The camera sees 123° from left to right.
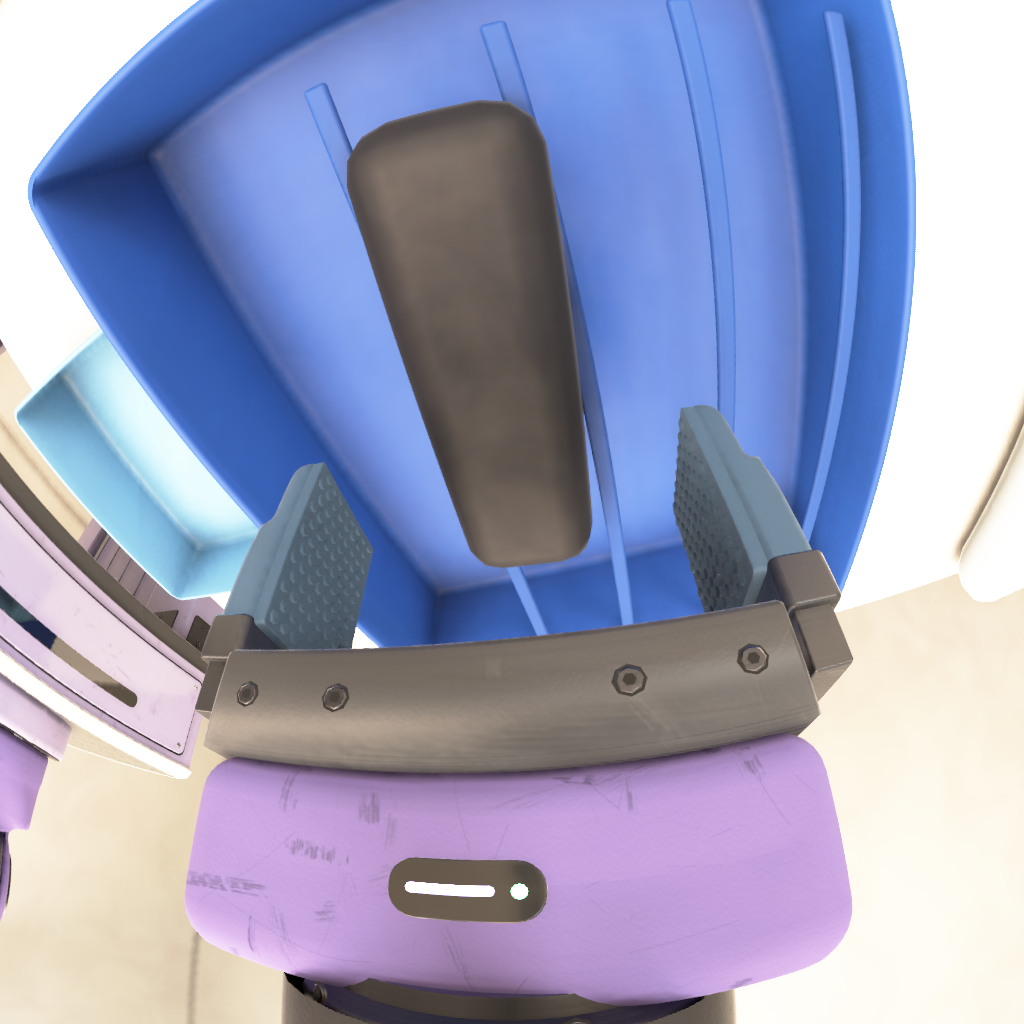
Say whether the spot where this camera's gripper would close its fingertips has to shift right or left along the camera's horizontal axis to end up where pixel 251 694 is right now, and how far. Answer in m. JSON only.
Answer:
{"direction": "left", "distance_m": 0.042}

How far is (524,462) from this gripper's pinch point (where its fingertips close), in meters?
0.015

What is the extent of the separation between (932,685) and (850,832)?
27.90 inches

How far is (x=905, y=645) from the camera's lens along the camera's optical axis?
4.852 ft

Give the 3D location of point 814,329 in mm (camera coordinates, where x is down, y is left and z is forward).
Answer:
(-88, -145, 185)

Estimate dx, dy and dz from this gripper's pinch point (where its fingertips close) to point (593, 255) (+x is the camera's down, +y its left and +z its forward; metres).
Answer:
(-0.100, -0.036, 0.047)

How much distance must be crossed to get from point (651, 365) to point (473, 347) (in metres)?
0.129

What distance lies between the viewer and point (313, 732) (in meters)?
0.061

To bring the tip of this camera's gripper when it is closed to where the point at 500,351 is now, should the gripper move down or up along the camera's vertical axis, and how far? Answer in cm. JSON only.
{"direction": "up", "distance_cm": 3.4}

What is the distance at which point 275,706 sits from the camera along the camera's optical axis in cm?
6.5

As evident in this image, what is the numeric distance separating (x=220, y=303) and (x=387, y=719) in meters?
0.205

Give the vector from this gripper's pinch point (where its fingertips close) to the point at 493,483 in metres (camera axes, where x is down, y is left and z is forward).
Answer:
(-0.002, 0.004, 0.018)

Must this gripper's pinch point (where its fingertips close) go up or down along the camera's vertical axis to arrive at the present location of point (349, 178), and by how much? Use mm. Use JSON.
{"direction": "up", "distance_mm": 71}

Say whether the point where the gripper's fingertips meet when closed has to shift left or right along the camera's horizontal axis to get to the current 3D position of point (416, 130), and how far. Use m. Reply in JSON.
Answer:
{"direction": "left", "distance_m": 0.020}

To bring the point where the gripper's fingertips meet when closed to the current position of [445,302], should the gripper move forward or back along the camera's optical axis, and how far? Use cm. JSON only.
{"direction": "back", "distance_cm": 2.4}

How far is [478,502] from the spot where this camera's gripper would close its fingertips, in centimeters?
2.7

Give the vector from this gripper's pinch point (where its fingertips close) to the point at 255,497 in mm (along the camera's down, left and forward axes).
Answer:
(1, 109, 53)

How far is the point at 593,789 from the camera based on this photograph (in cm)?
5.0

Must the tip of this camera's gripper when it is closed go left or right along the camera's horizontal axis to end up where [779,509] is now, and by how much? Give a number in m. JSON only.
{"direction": "right", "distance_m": 0.054}

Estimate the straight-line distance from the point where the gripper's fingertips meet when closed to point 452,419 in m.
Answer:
0.024
